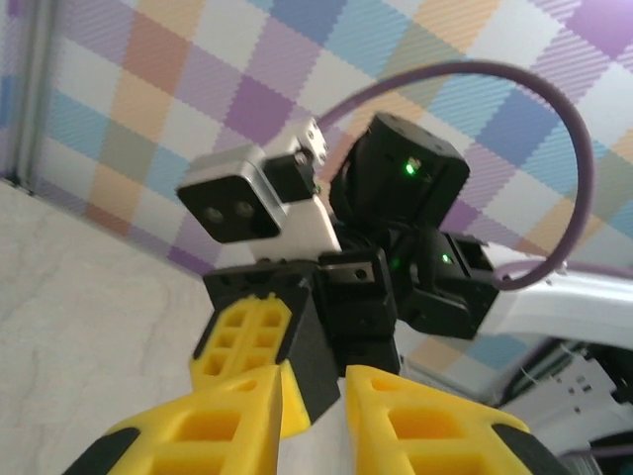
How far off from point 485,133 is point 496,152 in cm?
3.7

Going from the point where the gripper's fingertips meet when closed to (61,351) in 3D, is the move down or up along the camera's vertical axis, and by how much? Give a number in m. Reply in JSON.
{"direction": "down", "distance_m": 0.105}

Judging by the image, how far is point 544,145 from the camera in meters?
0.58

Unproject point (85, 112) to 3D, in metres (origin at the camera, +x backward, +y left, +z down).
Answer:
(-0.643, 0.377, -0.211)

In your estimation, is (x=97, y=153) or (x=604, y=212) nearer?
(x=604, y=212)

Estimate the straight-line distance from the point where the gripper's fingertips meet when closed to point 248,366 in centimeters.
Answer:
7.4

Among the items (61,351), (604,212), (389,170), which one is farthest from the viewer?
(604,212)

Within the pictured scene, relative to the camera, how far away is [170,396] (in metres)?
0.50

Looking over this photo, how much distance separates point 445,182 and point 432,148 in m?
0.02

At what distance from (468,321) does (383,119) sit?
0.496 ft

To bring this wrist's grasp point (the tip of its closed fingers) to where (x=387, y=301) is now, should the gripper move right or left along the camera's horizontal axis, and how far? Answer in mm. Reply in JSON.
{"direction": "right", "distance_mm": 37}

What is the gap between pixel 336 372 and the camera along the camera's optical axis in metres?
0.19

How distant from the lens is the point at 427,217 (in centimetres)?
25.6

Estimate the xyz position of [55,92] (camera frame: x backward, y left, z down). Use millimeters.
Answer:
(-631, 419, -240)

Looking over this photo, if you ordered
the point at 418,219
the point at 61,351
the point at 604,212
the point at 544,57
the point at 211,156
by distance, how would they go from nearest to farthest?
the point at 211,156, the point at 418,219, the point at 61,351, the point at 544,57, the point at 604,212

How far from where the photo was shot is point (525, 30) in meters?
0.51

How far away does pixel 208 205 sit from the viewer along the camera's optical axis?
183mm

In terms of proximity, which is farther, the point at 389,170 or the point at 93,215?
the point at 93,215

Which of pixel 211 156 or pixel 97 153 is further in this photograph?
pixel 97 153

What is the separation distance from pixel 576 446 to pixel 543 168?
391mm

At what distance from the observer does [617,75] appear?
1.715 ft

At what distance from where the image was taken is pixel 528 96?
549mm

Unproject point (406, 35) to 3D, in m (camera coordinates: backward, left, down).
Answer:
(-0.531, -0.131, -0.280)

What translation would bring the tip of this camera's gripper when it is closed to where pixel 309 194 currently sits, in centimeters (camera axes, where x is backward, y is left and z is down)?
(-8.7, 0.2, -5.6)

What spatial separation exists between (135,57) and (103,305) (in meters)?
0.38

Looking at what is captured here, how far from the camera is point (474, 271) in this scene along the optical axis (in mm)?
282

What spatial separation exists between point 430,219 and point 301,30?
413 millimetres
